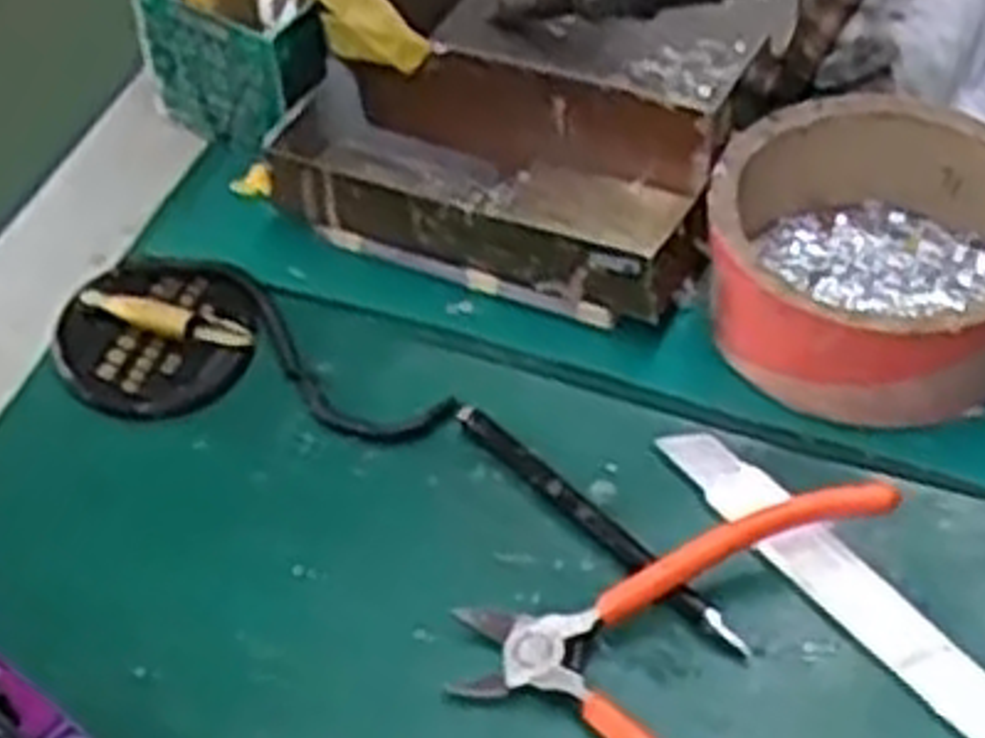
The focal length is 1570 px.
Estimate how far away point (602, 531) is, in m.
0.520
